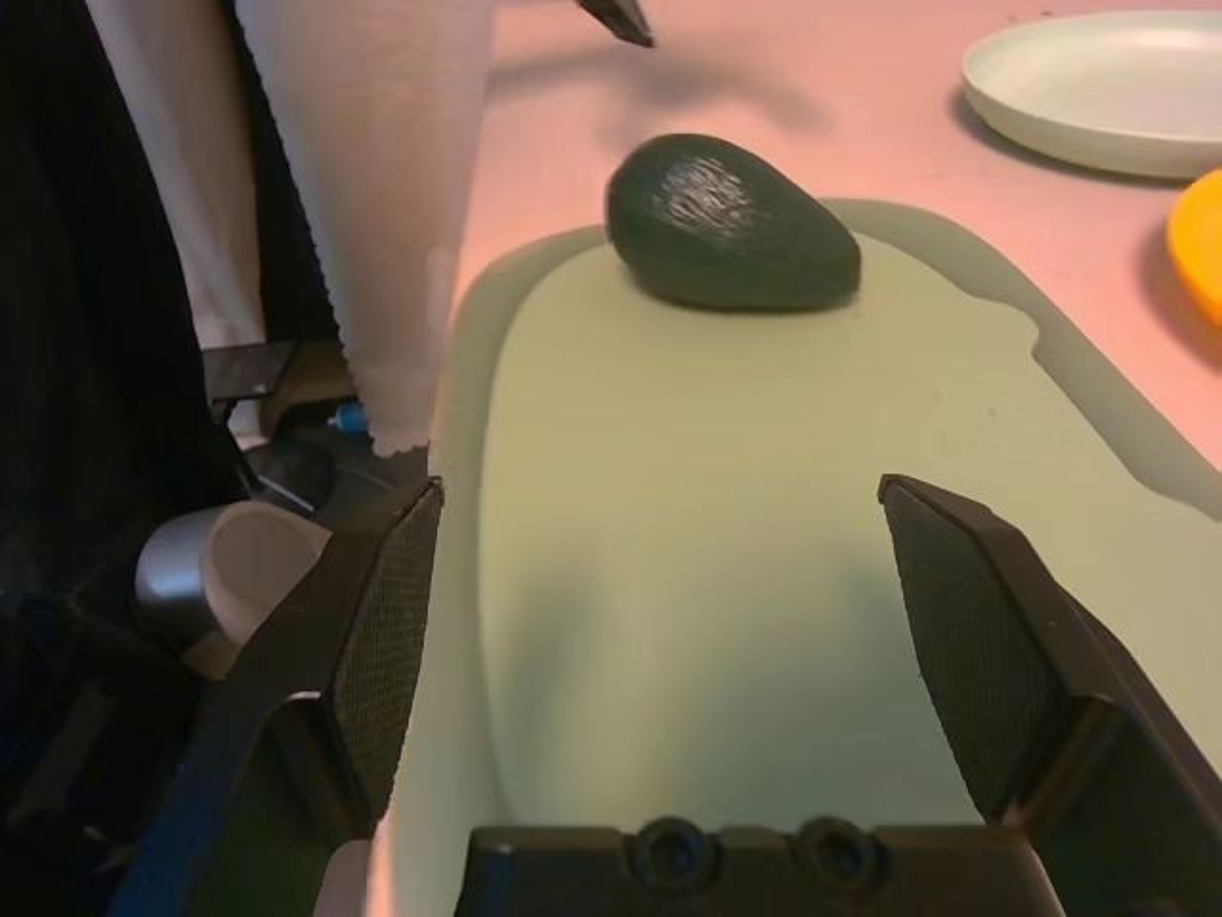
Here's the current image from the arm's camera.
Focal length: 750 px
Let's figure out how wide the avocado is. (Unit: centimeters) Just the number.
5
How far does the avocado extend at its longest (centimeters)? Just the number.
8
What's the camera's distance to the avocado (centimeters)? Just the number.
24
